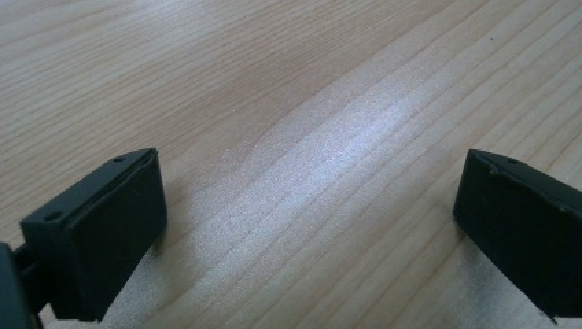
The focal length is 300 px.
**How far from the camera would you say the point at (203, 50) is? Tell me briefly.**
Its depth is about 12.3 cm.

**I need to know which of the point at (413, 36) and the point at (227, 143) is farther from the camera. Tell me briefly.**
Farther: the point at (413, 36)

**Does the gap between the lens and the point at (349, 67) exceed 20 cm?**
no

**What's the camera's distance to the point at (162, 122)? Tell me briefly.**
Maybe 10.9 cm.

**What's the depth of the point at (25, 200) in this frame? Tell me briefly.**
I'd say 9.7 cm.

**Guess how far the point at (471, 265) is from the lens. Tell me briefly.**
Looks like 9.2 cm.

**How long would a straight line from the point at (162, 122) to the point at (471, 265) be? Tell me briefly.**
11.5 cm or so.

